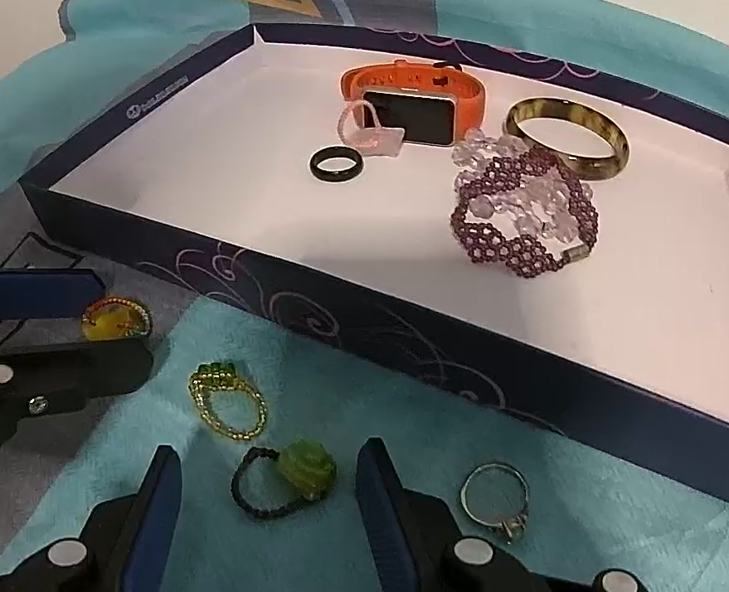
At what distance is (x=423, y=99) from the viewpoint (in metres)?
0.21

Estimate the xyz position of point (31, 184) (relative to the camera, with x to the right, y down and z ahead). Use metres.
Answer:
(-0.138, -0.051, 0.178)

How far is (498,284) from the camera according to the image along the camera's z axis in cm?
16.5

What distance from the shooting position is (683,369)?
0.459 feet

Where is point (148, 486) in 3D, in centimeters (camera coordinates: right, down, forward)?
(-4.2, 3.8, 9.0)

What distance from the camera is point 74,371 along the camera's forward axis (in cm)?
11.5

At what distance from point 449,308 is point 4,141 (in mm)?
315

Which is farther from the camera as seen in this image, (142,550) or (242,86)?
(242,86)

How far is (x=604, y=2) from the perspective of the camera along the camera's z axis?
278mm

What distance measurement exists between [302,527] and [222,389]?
48 millimetres

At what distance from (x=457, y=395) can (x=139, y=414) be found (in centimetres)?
9.2

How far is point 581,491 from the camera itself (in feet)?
0.39

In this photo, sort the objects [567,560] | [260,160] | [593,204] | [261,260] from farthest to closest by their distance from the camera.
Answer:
[260,160]
[593,204]
[261,260]
[567,560]

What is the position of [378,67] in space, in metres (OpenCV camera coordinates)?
(0.011, -0.118, 0.245)

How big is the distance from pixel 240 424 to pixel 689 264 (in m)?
0.17

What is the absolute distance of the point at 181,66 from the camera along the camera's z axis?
244mm

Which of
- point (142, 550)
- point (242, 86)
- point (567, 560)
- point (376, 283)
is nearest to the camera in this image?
point (142, 550)

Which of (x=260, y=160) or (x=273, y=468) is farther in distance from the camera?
(x=260, y=160)

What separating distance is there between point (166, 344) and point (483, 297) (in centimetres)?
10.3

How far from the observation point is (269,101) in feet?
0.85

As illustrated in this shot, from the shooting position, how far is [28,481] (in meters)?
0.12

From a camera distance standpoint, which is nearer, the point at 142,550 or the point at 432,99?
the point at 142,550
